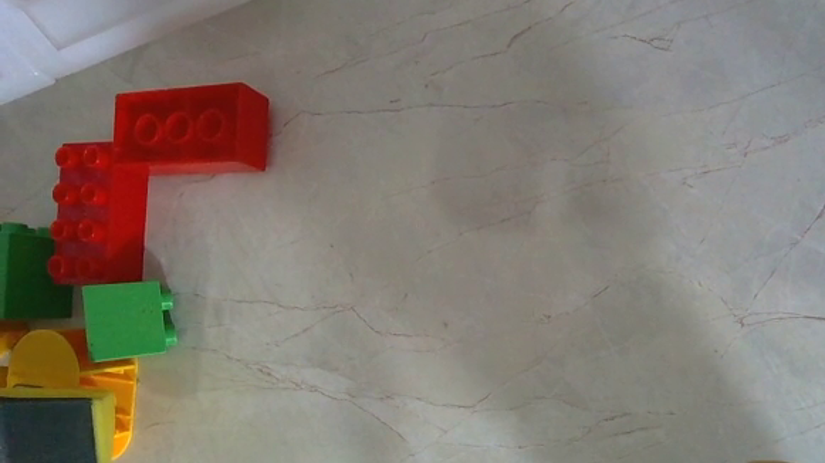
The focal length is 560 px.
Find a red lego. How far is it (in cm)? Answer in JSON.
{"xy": [206, 128], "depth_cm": 22.6}
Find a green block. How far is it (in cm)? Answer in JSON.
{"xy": [30, 294], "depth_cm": 24.8}
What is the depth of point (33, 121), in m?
0.280
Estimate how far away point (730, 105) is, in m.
0.190
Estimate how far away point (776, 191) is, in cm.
18.5
